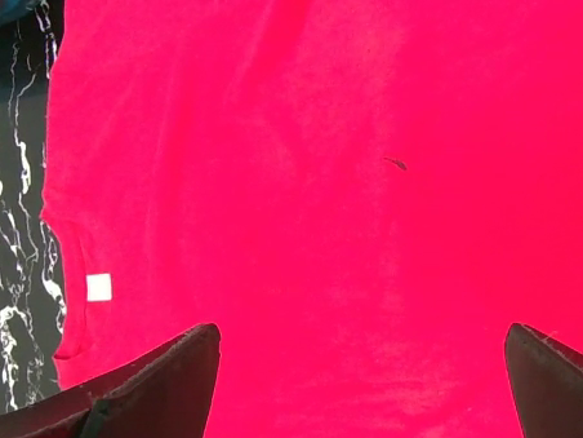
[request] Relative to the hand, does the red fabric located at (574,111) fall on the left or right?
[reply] right
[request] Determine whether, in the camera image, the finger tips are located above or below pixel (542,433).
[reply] above
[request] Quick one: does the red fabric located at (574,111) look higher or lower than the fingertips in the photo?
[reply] higher
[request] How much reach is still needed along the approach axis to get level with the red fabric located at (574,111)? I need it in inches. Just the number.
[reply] 7.6
